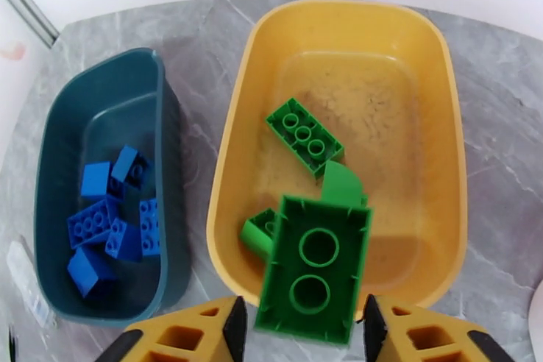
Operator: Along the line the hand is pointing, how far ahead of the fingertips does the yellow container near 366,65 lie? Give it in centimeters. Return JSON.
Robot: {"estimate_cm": 24.0}
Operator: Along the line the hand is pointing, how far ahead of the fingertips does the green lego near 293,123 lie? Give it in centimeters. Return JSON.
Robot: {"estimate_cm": 18.7}
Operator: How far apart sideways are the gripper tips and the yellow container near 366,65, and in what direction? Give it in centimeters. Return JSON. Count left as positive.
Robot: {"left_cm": -6.1}
